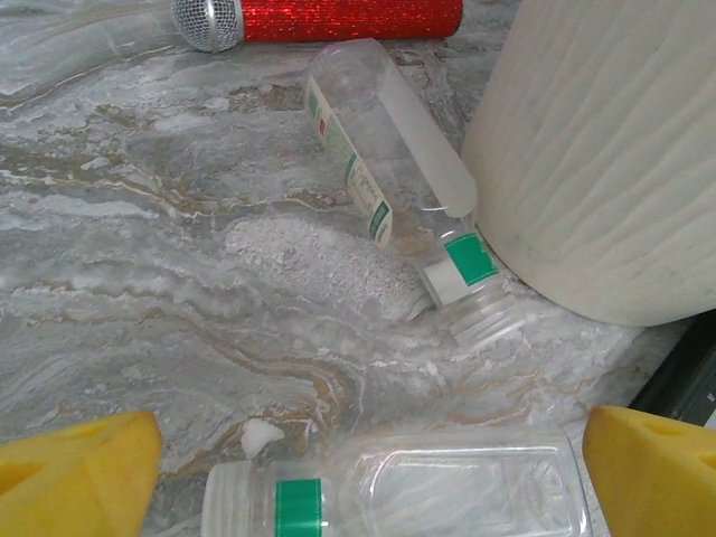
Of the two, the point at (629, 299) and the bin at pixel (604, 145), the farther is the point at (629, 299).
The tabletop at pixel (168, 256) appears at a camera distance of 26.4 cm.
Seen from the camera, the point at (94, 228) lies at a depth of 26.4 cm.
Of the two, the point at (247, 52) and the point at (667, 450), the one nearest the camera is the point at (667, 450).
The segment joining the bin at pixel (604, 145) and the tabletop at pixel (168, 256) has a length of 24.0 cm.
The z-distance from the camera to the point at (220, 442) is 22.5 cm.
